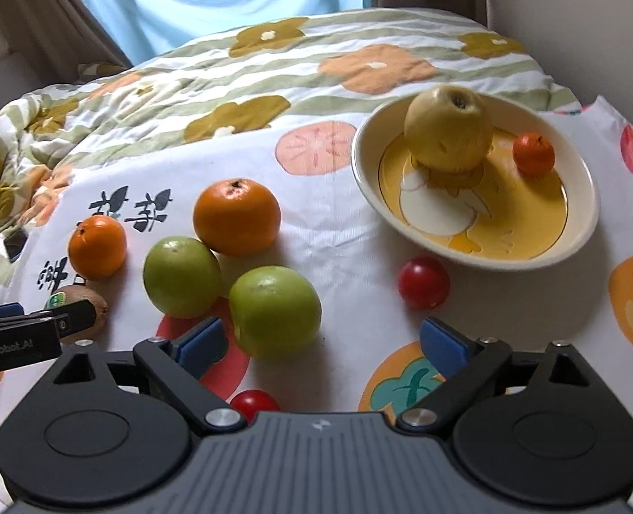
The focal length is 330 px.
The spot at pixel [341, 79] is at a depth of 28 in.
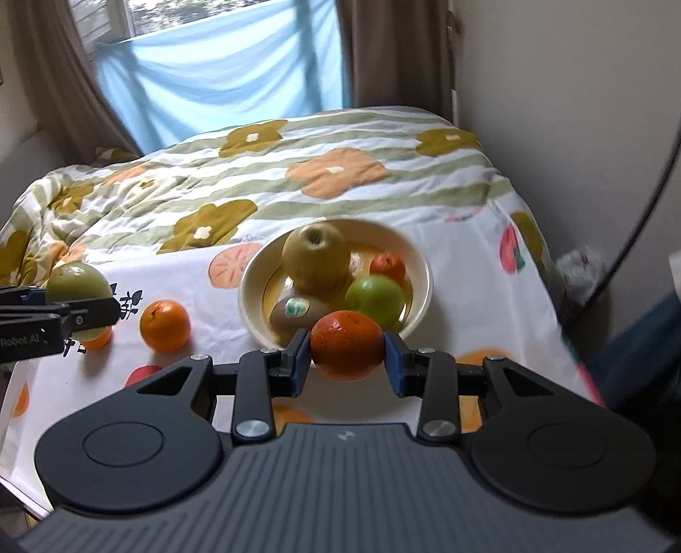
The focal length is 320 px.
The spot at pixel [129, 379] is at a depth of 11 in.
